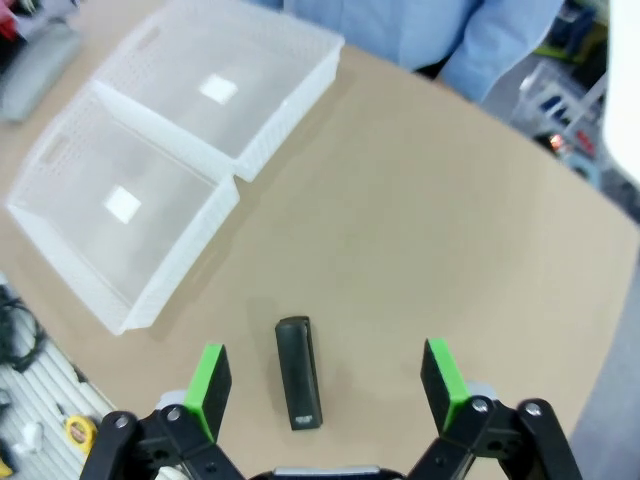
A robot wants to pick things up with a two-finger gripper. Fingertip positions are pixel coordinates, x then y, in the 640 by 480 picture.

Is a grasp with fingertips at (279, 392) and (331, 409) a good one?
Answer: Yes

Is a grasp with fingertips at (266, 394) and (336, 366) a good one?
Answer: Yes

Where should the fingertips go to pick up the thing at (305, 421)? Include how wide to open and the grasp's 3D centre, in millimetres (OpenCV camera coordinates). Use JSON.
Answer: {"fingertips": [[275, 376], [325, 370]], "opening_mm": 52, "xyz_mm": [-21, 131, 361]}

